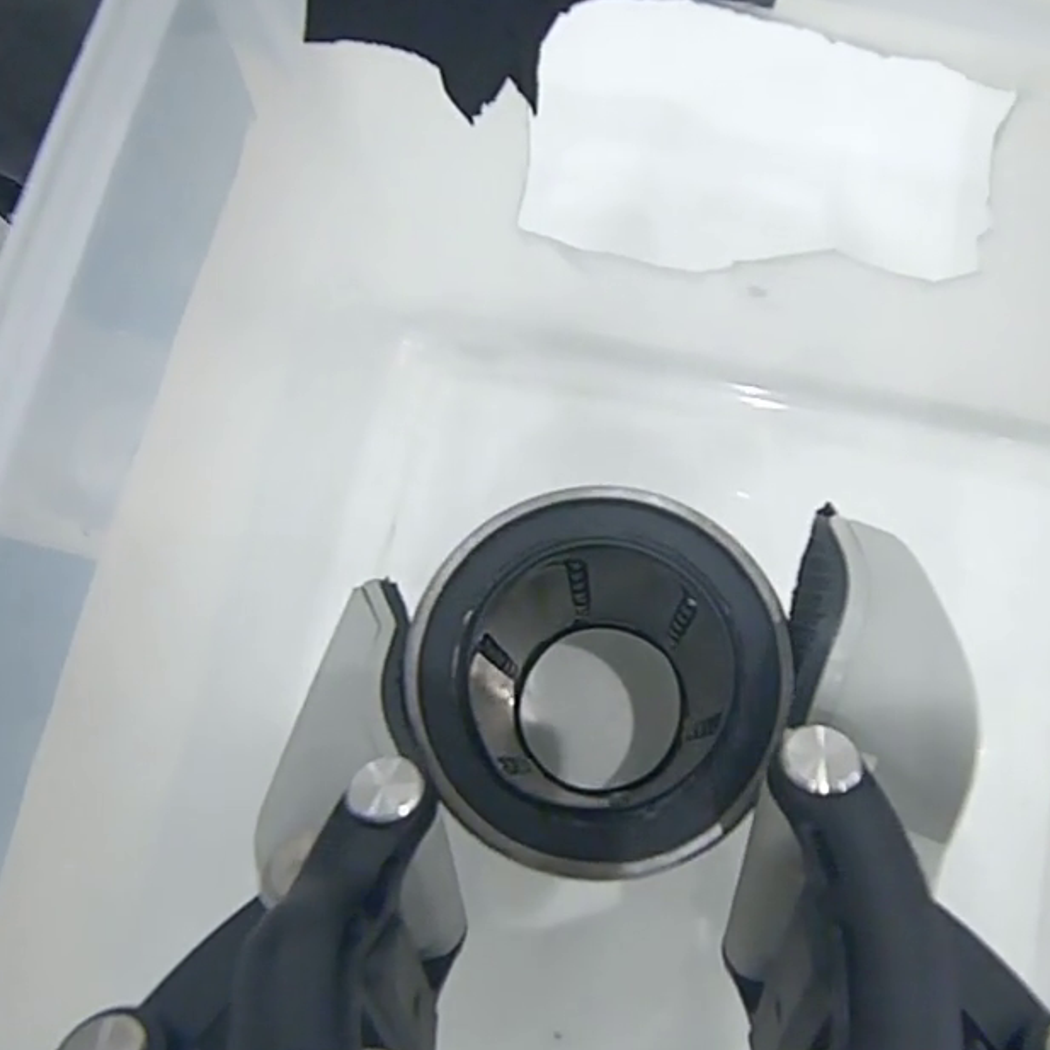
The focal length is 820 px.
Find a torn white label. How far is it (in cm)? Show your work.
Position in the image: (695, 131)
Edge pixels: (539, 106), (989, 194)
Apparent size = sqrt((989 - 539)^2 + (194 - 106)^2) = 459 px
Physical size ≈ 7.1 cm
Depth = focal length * physical size / apparent size = 820 * 7.1 / 459 = 12.7 cm
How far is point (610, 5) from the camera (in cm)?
10.5
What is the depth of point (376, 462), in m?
0.183
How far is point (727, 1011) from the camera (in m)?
0.165
